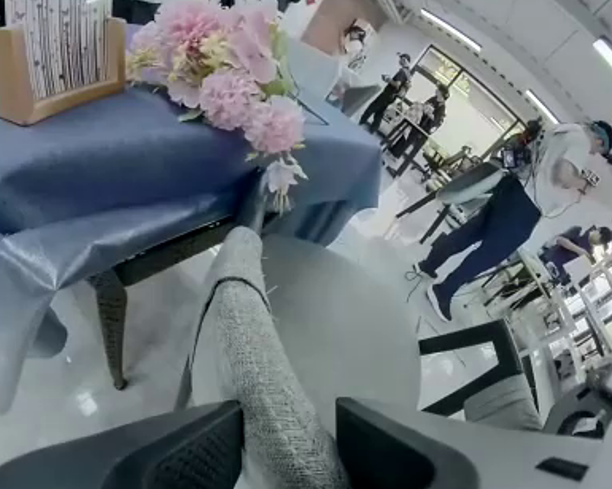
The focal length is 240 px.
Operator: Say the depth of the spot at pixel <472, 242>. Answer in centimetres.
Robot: The spot at pixel <472, 242> sits about 150.1 cm away.
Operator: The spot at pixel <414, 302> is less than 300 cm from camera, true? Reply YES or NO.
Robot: YES
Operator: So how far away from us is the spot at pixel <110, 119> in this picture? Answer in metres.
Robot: Estimated at 0.127 m.
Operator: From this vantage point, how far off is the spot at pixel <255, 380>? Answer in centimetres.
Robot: The spot at pixel <255, 380> sits about 8.6 cm away.
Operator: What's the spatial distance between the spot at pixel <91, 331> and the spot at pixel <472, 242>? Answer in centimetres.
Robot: Just about 206.2 cm.
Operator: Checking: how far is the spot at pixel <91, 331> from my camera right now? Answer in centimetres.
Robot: 53.3 cm, roughly.
